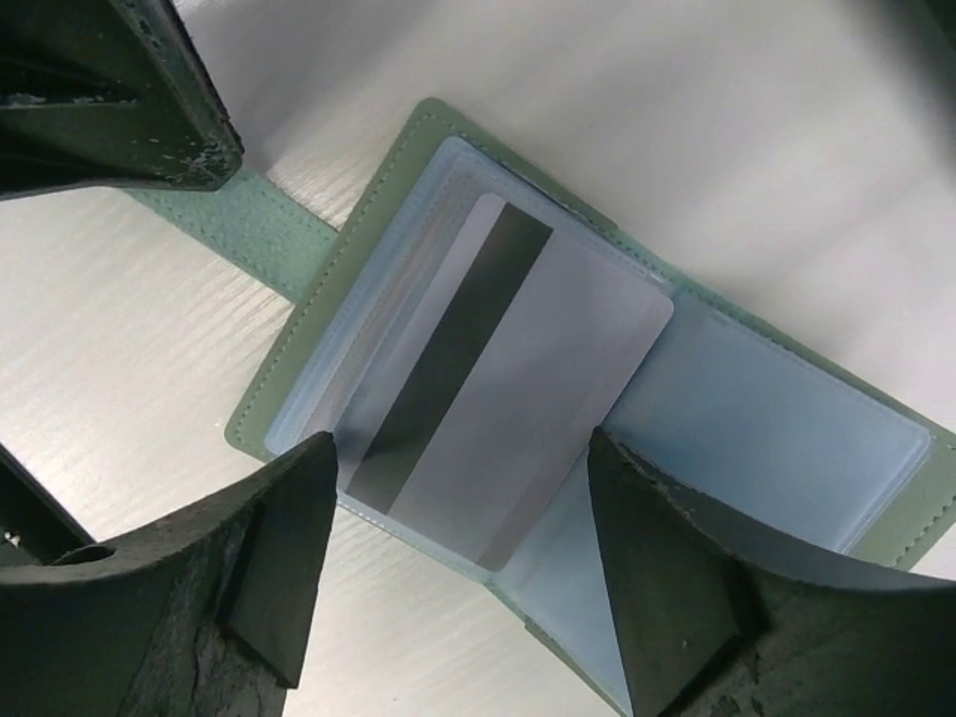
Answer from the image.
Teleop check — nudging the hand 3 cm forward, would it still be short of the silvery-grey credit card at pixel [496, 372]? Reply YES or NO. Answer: NO
